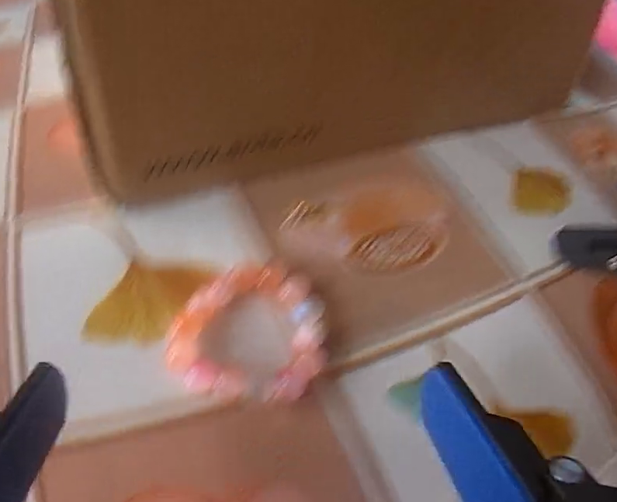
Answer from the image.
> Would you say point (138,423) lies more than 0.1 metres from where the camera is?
Yep
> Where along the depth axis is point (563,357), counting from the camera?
That's 0.166 metres.
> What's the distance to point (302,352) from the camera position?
0.155 metres from the camera.
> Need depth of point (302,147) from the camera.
About 0.205 metres.
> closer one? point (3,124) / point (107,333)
Point (107,333) is in front.
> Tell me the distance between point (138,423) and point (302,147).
That's roughly 0.131 metres.
